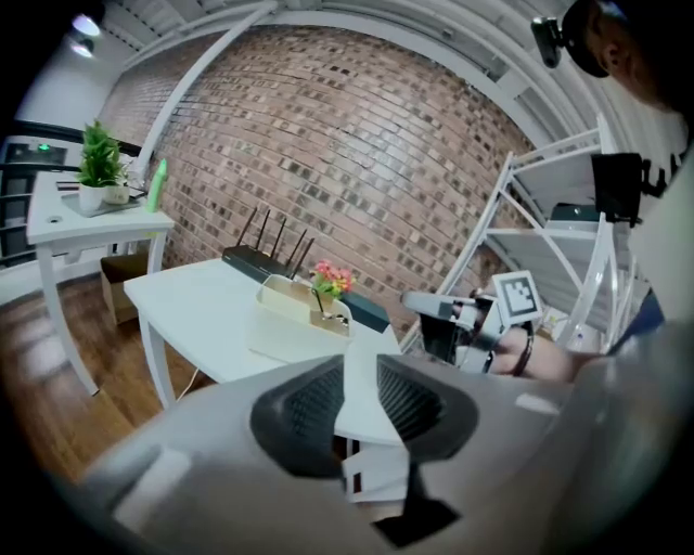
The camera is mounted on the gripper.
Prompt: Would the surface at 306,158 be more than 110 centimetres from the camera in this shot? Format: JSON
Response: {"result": false}

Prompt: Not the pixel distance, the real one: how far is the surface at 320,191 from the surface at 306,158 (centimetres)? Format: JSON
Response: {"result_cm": 17.9}

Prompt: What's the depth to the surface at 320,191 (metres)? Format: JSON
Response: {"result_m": 0.693}

